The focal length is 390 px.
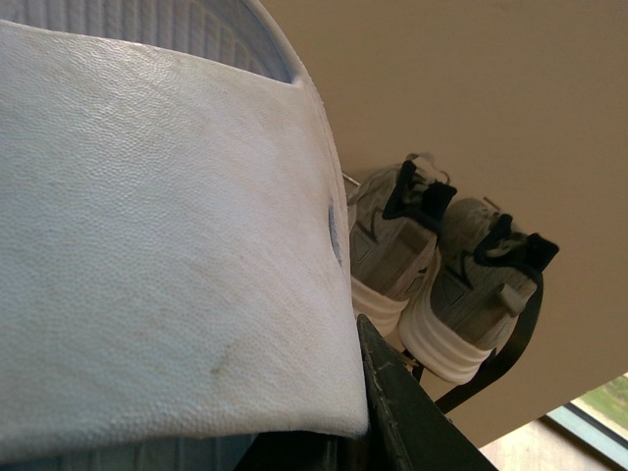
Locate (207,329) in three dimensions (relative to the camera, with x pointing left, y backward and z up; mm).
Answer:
(15, -56, -13)

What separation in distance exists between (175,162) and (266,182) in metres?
0.016

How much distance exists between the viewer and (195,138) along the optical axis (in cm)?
6.4

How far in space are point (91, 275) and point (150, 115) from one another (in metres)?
0.026

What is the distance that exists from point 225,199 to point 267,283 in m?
0.015

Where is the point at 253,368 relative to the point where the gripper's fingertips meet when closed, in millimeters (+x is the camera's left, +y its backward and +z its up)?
(17, 43, 4)

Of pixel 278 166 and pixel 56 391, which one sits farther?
pixel 278 166

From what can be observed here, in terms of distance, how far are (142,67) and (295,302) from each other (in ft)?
0.154

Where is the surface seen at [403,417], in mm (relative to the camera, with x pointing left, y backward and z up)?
(-15, -64, -29)

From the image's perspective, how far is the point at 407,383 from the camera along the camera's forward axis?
7.1 centimetres

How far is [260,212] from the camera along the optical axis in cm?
6.5

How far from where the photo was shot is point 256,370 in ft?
0.189

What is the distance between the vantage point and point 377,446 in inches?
2.59

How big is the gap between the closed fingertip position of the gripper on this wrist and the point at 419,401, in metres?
0.035

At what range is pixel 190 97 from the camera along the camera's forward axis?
0.218ft

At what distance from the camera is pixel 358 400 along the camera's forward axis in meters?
0.069

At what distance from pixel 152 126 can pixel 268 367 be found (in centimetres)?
4.2

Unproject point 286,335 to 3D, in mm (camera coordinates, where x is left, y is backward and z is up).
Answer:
(4, -62, -15)

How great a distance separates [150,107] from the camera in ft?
0.204

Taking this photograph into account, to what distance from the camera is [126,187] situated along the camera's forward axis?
0.185 feet

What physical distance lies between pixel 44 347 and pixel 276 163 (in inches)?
1.84
